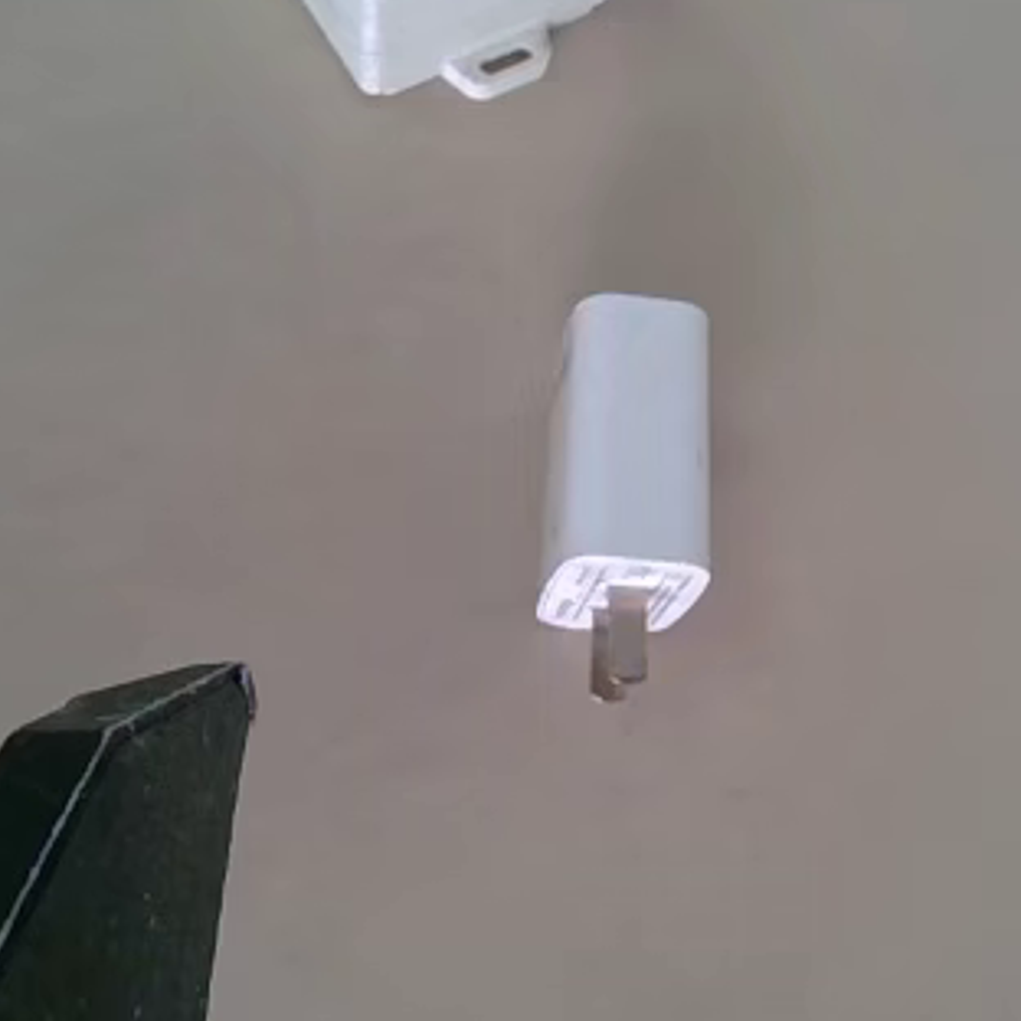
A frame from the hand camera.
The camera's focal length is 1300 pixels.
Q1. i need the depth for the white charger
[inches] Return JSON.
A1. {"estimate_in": 8.4}

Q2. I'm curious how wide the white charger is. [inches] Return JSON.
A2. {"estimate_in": 1.0}

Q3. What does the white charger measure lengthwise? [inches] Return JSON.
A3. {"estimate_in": 2.7}

